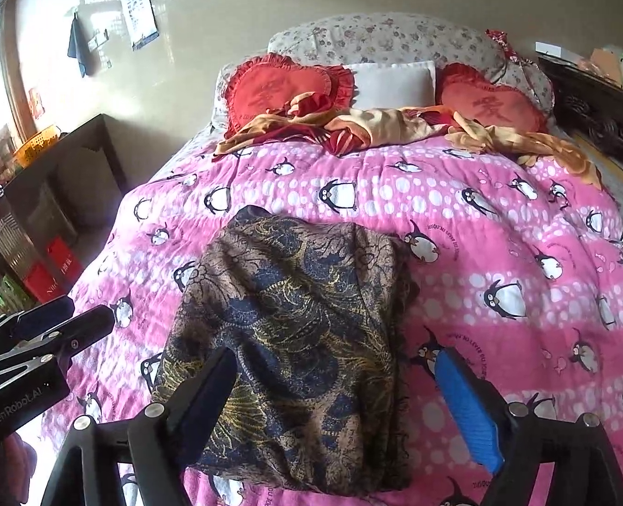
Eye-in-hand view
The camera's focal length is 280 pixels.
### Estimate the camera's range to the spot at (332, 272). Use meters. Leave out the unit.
0.253

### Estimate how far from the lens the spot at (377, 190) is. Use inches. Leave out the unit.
14.1

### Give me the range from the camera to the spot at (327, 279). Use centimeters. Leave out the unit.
25.0

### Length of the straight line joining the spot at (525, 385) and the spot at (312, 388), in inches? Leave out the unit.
7.3

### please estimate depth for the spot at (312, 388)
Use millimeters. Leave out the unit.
187

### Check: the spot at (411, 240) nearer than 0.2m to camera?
No.

